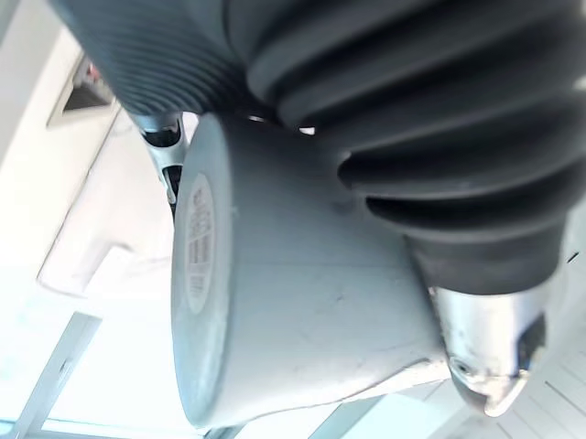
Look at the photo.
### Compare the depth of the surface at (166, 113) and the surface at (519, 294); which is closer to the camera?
The surface at (519, 294).

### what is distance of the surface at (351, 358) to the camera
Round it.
7cm.

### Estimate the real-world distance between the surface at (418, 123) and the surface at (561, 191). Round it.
3cm.

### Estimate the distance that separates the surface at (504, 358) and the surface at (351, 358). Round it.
4cm.

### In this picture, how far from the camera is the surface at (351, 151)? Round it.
7cm.

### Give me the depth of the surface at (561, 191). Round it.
5cm.

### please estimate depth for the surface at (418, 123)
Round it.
5cm.

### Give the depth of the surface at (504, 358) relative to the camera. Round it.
7cm.

